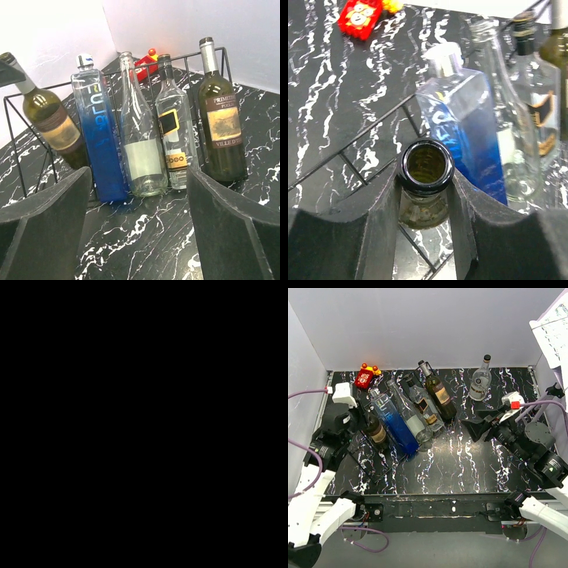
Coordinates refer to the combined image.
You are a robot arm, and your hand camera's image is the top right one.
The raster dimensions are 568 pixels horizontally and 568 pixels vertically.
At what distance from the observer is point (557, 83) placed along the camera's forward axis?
1.155 ft

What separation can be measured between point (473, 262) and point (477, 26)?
0.262 metres

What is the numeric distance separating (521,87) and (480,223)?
1.059ft

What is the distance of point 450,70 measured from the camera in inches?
8.56

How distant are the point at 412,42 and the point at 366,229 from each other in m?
0.543

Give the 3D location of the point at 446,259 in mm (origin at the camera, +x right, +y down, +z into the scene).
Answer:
(32, 208, 393)

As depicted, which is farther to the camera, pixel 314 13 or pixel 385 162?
pixel 314 13

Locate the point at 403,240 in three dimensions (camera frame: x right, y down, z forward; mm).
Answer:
(-43, 174, 393)

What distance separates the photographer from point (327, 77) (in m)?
0.476

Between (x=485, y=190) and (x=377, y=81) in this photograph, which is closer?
(x=485, y=190)

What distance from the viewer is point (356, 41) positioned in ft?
1.699

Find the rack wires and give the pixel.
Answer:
(338,153)

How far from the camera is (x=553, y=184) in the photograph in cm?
47.1

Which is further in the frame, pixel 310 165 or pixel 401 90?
pixel 401 90

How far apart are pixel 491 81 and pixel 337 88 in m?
0.323

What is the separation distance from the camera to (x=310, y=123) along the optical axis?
1.436 ft

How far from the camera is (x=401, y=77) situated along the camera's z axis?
0.503 metres

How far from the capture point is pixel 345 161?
42.3 centimetres
